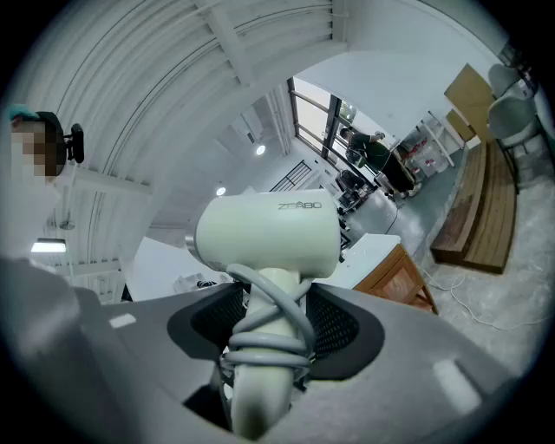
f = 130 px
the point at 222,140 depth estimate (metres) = 4.50
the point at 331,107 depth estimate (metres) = 2.76
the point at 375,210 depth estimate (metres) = 2.54
